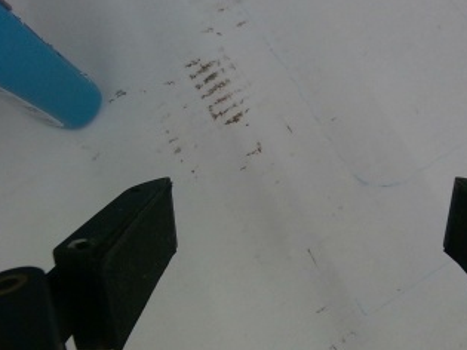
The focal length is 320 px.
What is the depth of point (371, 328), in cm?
24.2
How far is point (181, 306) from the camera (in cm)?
24.3
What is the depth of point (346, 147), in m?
0.273
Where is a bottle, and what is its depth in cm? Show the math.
Location: (28, 67)
Edge pixels: (0, 91), (44, 41)
Apparent size = √((44 - 0)² + (91 - 41)²) = 67 px
Real size ≈ 4.0 cm
Distance = focal length × real size / apparent size = 320 × 4.0 / 67 = 19.1 cm
